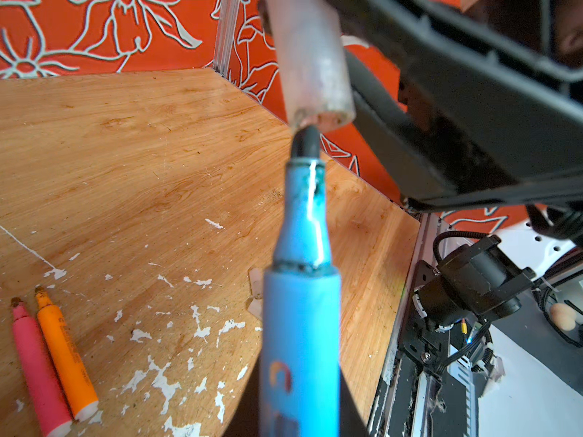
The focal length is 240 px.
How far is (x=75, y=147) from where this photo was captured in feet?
1.185

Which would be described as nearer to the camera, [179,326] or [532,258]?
[179,326]

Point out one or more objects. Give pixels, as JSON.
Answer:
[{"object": "blue pen", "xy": [301, 321]}, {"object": "clear cap", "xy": [313, 75]}]

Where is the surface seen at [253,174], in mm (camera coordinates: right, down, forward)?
(-73, -80, 472)

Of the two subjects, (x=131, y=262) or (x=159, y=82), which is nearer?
(x=131, y=262)

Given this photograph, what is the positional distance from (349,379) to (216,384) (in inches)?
6.03

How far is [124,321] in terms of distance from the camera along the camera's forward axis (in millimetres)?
251

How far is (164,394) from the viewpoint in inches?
9.02

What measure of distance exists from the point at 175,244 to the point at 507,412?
1.642ft

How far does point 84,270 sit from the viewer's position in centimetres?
26.6

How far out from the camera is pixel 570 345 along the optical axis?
492mm

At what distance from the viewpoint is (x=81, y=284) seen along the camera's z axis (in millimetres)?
258

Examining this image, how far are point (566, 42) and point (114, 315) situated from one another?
0.339 metres

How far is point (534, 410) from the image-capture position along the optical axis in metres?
0.365

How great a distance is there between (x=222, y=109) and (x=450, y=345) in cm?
62.8

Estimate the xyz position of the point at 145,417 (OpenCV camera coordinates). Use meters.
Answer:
(-0.125, 0.159, 0.216)

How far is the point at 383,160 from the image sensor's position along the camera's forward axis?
0.085 m

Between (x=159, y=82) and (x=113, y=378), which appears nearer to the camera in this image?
(x=113, y=378)
